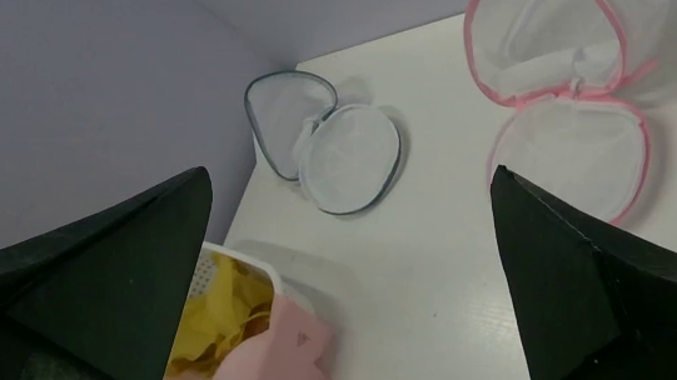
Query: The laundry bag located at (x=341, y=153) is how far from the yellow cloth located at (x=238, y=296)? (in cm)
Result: About 23.7cm.
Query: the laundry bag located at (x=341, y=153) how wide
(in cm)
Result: About 13.6cm.
